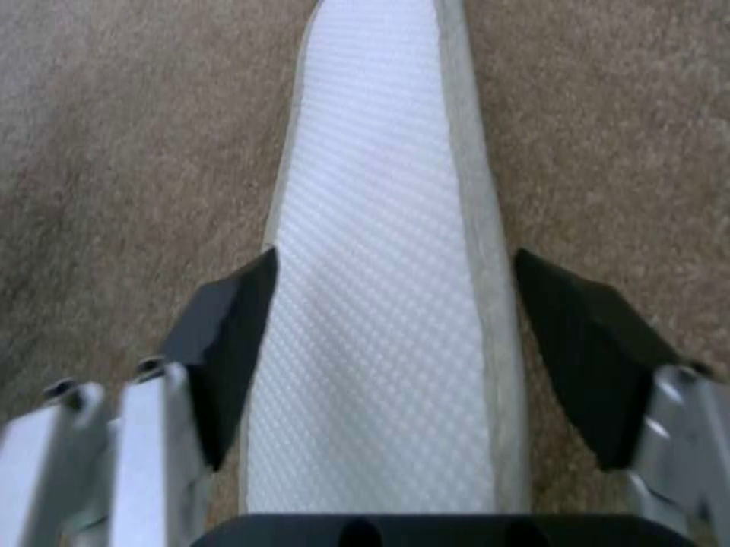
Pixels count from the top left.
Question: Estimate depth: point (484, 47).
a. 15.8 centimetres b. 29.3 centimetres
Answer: a. 15.8 centimetres

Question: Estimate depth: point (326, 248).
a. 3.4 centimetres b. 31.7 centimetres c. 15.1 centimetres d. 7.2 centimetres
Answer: c. 15.1 centimetres

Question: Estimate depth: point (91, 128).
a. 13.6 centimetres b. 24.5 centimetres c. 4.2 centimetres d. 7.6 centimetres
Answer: b. 24.5 centimetres

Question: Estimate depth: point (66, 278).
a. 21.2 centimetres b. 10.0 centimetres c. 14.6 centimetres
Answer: a. 21.2 centimetres

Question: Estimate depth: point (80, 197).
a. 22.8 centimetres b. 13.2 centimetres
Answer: a. 22.8 centimetres

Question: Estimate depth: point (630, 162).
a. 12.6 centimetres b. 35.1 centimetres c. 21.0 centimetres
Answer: a. 12.6 centimetres

